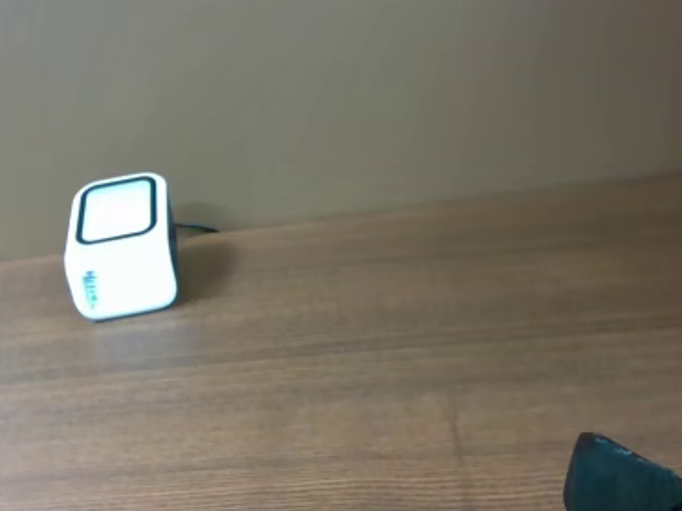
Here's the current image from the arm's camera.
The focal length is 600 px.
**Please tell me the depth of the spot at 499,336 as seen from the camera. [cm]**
42.6 cm

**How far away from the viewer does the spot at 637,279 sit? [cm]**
46.9 cm

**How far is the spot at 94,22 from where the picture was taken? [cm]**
52.9 cm

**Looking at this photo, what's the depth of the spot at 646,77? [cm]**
59.0 cm

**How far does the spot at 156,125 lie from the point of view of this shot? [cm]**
57.9 cm

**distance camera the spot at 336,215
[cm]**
63.9 cm

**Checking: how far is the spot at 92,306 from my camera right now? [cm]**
49.0 cm

